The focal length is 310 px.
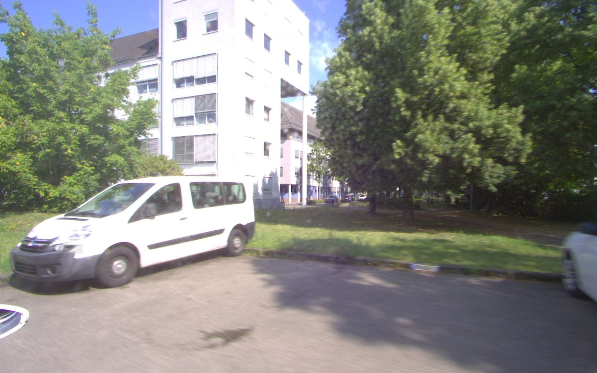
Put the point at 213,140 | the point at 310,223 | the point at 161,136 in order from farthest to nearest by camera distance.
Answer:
the point at 161,136 > the point at 213,140 > the point at 310,223

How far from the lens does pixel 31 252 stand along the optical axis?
15.7 feet

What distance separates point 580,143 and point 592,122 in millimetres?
1532

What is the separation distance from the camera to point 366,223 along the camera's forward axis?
626 inches

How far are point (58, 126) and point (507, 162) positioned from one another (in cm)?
1521

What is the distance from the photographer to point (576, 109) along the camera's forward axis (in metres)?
11.0

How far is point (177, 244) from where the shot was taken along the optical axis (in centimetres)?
664

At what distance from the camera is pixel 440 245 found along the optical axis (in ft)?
28.6

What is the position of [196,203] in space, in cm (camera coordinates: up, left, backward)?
(-26, 249, -741)

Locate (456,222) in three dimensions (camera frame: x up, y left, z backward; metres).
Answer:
(-1.61, -8.82, -17.09)

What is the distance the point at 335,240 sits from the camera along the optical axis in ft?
30.1

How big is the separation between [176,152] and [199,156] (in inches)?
95.7

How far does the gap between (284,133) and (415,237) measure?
1879 inches

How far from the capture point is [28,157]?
459 inches

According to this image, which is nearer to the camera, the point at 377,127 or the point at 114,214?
the point at 114,214

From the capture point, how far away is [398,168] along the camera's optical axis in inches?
429

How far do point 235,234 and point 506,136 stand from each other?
861cm

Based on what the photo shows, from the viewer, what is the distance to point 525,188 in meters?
19.8

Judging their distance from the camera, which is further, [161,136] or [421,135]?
[161,136]

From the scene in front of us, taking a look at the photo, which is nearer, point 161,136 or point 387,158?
point 387,158

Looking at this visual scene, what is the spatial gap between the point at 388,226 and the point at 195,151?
16959mm

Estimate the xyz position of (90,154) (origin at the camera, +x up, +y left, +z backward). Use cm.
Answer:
(148, 853, -1246)

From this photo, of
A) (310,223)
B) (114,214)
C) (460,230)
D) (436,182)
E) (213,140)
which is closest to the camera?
(114,214)
